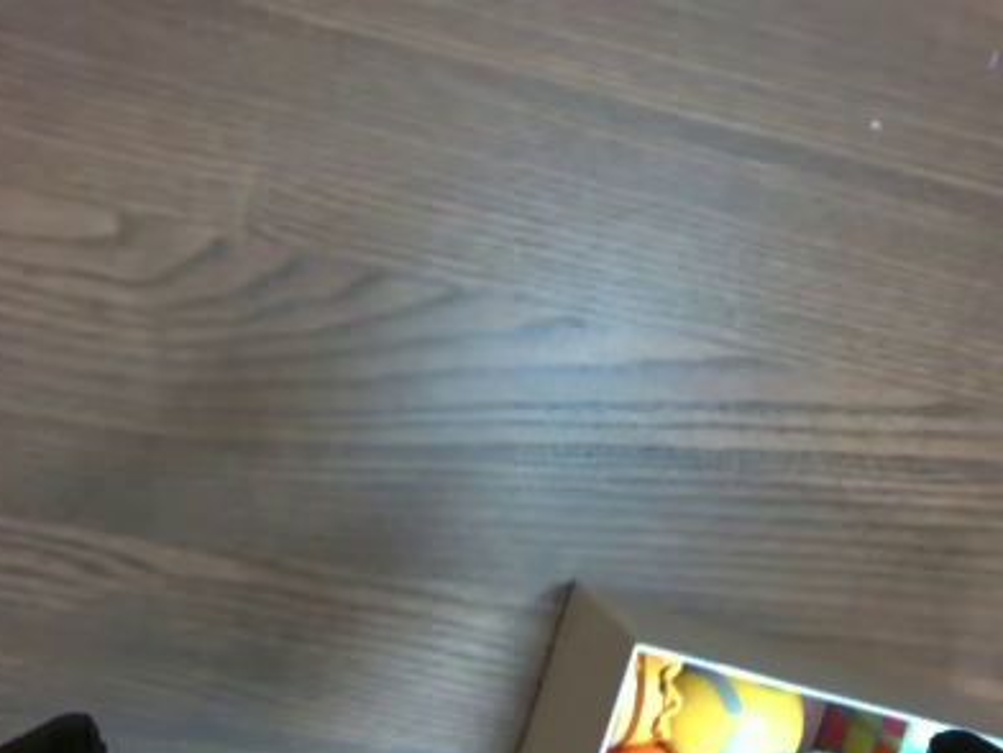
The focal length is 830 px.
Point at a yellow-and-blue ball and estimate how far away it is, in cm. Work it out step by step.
Pixel: (738, 720)
Opposite edges: (671, 719), (795, 752)
Apparent size = √((795 - 671)² + (752 - 719)²) = 128 px
True size ≈ 4.9 cm
Distance from the camera = focal length × true size / apparent size = 830 × 4.9 / 128 = 31.8 cm
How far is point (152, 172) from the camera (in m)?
0.318
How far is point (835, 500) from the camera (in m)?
0.371
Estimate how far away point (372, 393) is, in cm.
33.7
